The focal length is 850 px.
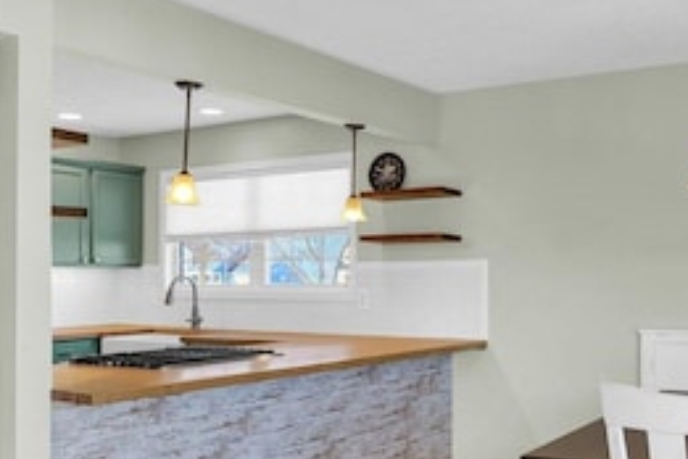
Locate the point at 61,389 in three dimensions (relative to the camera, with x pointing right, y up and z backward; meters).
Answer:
(-0.91, -0.53, -2.93)

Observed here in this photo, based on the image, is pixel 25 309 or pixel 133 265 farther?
pixel 133 265

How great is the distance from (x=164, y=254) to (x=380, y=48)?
3078mm

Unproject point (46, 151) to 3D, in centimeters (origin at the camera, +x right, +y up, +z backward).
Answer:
(-93, 24, -293)

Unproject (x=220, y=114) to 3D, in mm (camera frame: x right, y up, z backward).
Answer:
(-792, 747, -5933)

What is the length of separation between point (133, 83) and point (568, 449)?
3.48m

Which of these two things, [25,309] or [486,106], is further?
[486,106]

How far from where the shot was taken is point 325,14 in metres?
3.67

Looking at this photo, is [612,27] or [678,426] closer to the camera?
[678,426]

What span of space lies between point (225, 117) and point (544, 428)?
9.93ft

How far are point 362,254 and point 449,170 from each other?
0.80 meters

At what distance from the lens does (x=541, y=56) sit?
422 centimetres

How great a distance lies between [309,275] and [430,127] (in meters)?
1.35

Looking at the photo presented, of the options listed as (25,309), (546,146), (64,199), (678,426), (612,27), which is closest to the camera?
(678,426)

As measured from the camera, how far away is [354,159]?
520 cm

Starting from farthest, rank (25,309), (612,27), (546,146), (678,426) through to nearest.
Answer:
(546,146)
(612,27)
(25,309)
(678,426)

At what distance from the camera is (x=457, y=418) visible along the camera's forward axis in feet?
16.2

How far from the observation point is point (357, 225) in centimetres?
546

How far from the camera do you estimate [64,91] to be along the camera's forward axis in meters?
5.39

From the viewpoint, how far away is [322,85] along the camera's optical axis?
4273 mm

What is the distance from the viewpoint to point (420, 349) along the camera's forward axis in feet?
14.3

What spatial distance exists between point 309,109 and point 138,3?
104 cm

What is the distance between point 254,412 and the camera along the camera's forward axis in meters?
3.63
